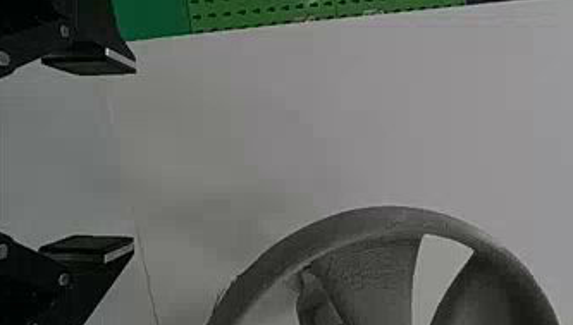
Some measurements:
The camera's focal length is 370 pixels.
Compute the depth of the spot at pixel [549, 217] in camera coordinates.
[a] 225.3 centimeters [b] 105.6 centimeters [c] 49.5 centimeters
[c] 49.5 centimeters
I need to know if the spot at pixel [202, 91] is closer than 70 centimeters to the camera.
[a] No [b] Yes
[b] Yes
Give me the depth of the spot at pixel [260, 122].
[a] 42.7 centimeters [b] 27.6 centimeters
[a] 42.7 centimeters
Depth of the spot at pixel [391, 19] from the viewer?
[a] 63.1 centimeters [b] 42.9 centimeters
[b] 42.9 centimeters
Measured from the camera, is the spot at pixel [171, 171] farther than the spot at pixel [511, 291]?
[a] Yes [b] No
[a] Yes
Depth to the spot at pixel [470, 81], please.
[a] 125.6 centimeters [b] 75.3 centimeters [c] 45.2 centimeters [d] 27.1 centimeters
[c] 45.2 centimeters
How far off is the spot at pixel [549, 217] from the spot at pixel [260, 122]?
[a] 173.8 centimeters [b] 358.0 centimeters [c] 84.4 centimeters [d] 41.0 centimeters
[d] 41.0 centimeters
